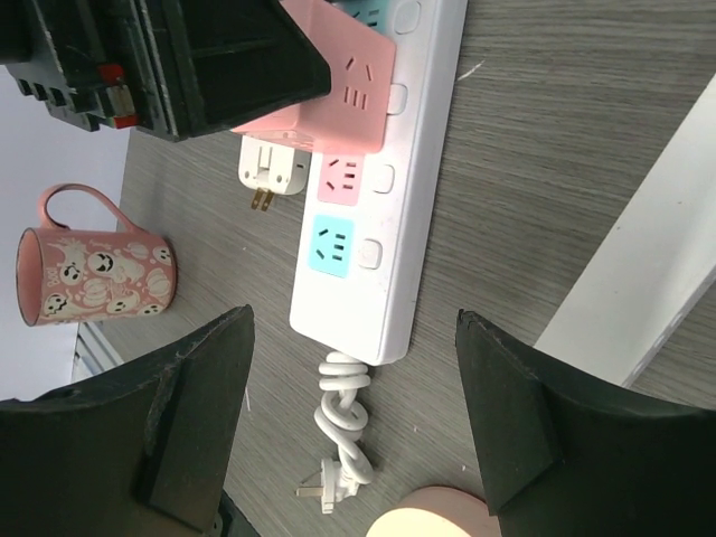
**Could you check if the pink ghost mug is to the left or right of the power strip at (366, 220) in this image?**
left

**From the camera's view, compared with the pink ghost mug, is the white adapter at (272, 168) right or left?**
right

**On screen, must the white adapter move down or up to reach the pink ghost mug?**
down

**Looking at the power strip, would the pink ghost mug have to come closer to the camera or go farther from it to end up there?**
closer

